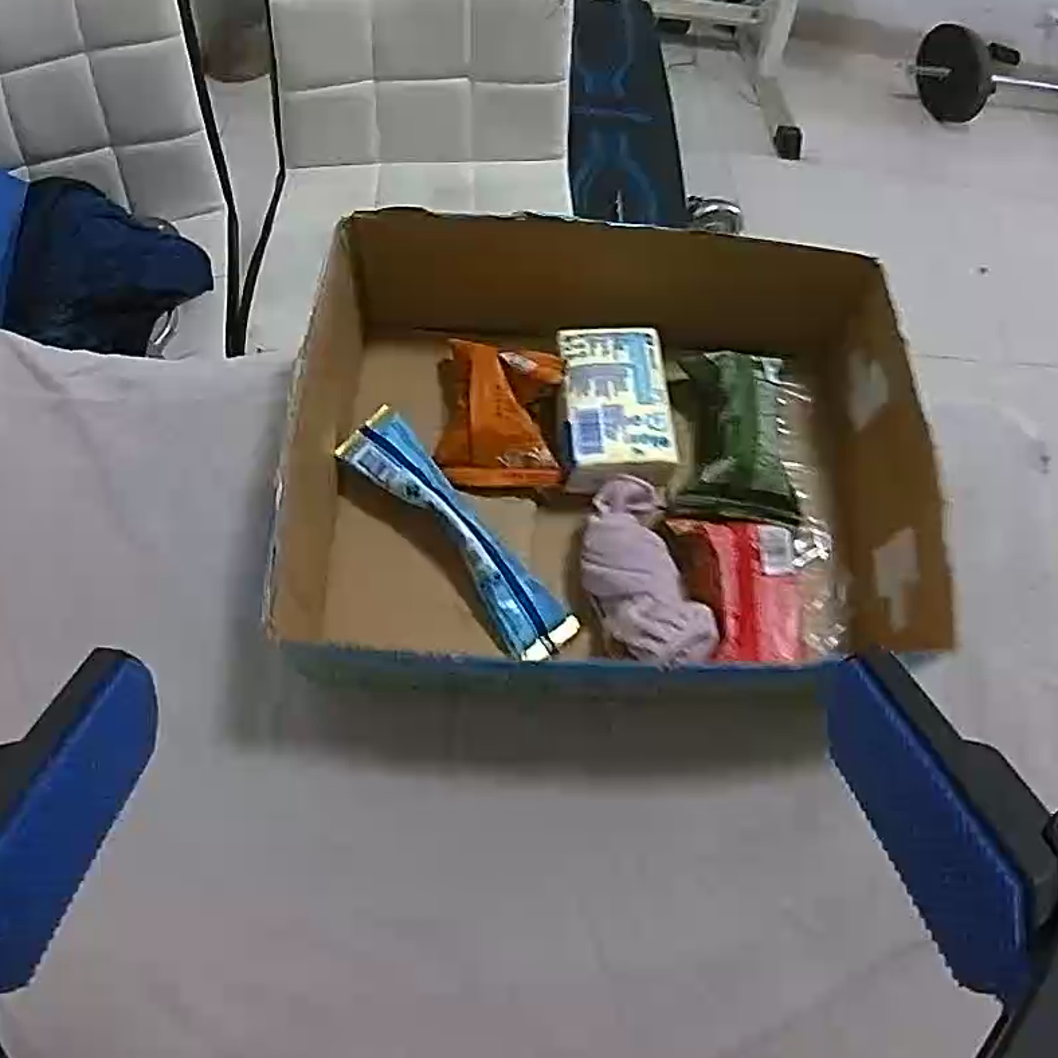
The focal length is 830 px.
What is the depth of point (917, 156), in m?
1.842
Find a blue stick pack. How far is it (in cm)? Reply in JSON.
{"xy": [455, 529], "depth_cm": 45.2}
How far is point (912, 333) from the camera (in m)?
1.511
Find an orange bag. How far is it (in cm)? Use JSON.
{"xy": [496, 415], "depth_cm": 46.5}
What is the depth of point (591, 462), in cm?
45.6
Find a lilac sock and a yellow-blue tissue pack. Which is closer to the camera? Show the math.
Lilac sock: pixel (637, 576), depth ≈ 42.1 cm
Yellow-blue tissue pack: pixel (616, 402), depth ≈ 47.1 cm
Depths: 42.1 < 47.1
Closer to the camera: lilac sock
